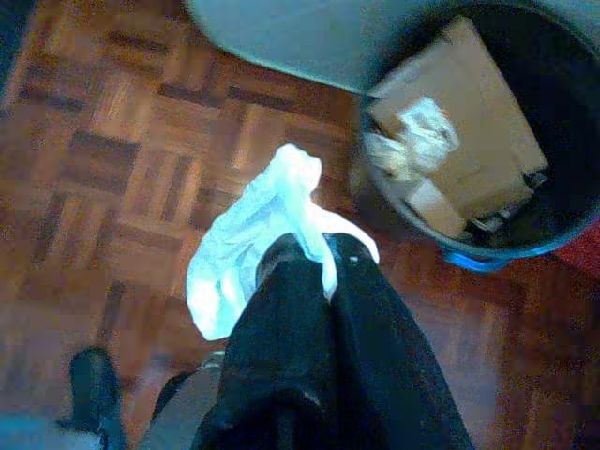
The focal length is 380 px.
How far is the parquet floor near <112, 141> to the spot at pixel <496, 79>? Reply in plain English.
Answer:
About 62.7 centimeters, straight-line.
Checking: how far is the spot at pixel <496, 79> from my camera right now? Reply in plain English.
Answer:
Roughly 48.2 centimeters.
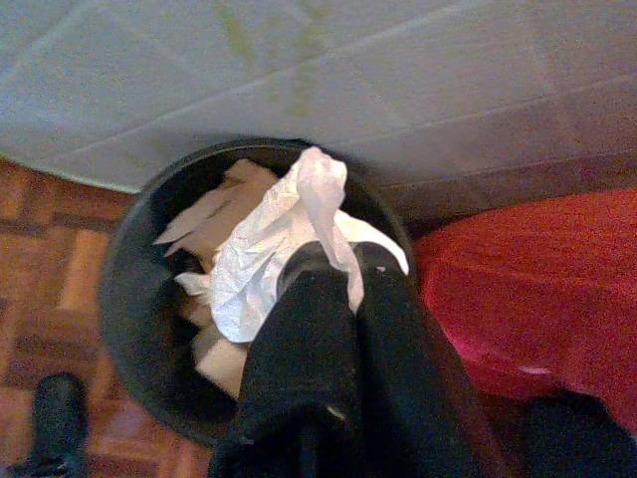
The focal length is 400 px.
How far is the spot at pixel <442, 109> to the spot at pixel <555, 296>? Reply in plain English.
Answer:
About 14.2 centimeters, straight-line.
Checking: how far is the spot at pixel <514, 278> from my camera right now? Reply in plain English.
Answer:
Roughly 27.2 centimeters.
